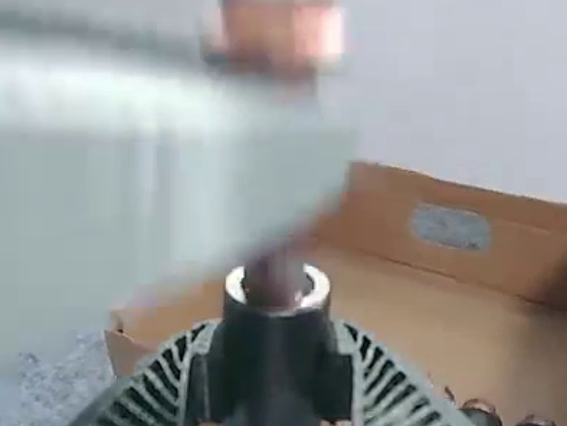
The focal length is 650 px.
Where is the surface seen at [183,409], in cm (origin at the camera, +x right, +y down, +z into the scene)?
(-1.5, 2.9, 9.9)

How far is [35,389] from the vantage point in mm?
328

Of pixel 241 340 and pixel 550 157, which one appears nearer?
pixel 241 340

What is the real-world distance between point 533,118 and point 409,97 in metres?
0.094

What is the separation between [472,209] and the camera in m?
0.374

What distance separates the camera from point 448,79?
469mm

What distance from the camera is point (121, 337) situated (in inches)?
10.32

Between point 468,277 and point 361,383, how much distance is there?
30.6 centimetres

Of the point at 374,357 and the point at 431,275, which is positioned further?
the point at 431,275

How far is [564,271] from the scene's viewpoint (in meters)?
0.360

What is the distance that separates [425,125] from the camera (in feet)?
1.620

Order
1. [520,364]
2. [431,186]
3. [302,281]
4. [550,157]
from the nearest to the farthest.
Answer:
[302,281], [520,364], [431,186], [550,157]

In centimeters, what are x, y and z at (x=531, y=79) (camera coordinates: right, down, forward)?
(17.3, -9.3, 44.0)

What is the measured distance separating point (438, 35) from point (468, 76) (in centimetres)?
3.7

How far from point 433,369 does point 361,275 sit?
0.090 meters

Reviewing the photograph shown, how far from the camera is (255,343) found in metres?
0.109

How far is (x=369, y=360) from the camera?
0.357 feet
